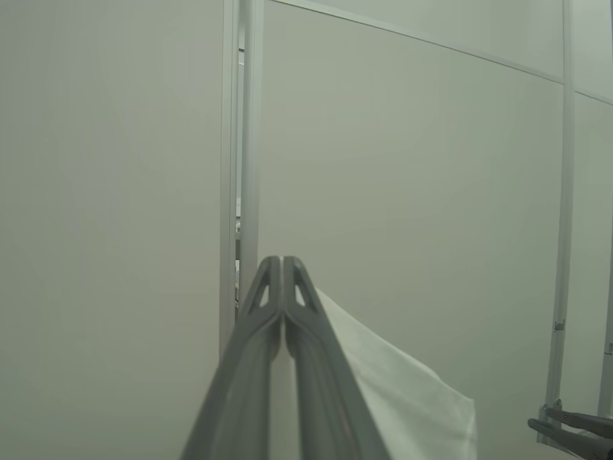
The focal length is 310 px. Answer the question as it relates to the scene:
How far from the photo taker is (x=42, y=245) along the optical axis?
475mm

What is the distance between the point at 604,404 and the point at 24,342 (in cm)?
144.5

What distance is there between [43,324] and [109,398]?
6.57 inches

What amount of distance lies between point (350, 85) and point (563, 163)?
623mm

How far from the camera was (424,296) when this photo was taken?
0.723m

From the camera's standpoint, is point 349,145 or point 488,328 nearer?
point 349,145

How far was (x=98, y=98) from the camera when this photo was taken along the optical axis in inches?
19.84

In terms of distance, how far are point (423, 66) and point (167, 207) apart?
596 mm

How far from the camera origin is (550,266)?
2.777ft

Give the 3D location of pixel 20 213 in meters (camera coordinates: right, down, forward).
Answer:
(-0.459, -0.028, 0.464)

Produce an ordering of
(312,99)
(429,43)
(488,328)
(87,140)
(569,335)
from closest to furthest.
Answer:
(87,140) → (312,99) → (429,43) → (488,328) → (569,335)

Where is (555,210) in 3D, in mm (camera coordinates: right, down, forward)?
(640, -50, 840)

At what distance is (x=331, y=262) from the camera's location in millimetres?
648

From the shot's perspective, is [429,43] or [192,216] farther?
[429,43]

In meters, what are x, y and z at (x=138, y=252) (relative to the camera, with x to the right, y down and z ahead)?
(-0.298, 0.039, 0.537)

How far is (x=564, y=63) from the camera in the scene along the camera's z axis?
0.821 m

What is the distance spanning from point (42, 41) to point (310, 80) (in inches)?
17.57

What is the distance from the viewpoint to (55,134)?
1.600 ft

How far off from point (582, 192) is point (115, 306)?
1159mm

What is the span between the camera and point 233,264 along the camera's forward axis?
1.999ft

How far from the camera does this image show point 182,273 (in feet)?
1.858

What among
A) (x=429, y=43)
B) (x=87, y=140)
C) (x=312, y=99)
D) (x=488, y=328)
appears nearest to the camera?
(x=87, y=140)

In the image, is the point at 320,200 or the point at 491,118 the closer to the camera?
the point at 320,200
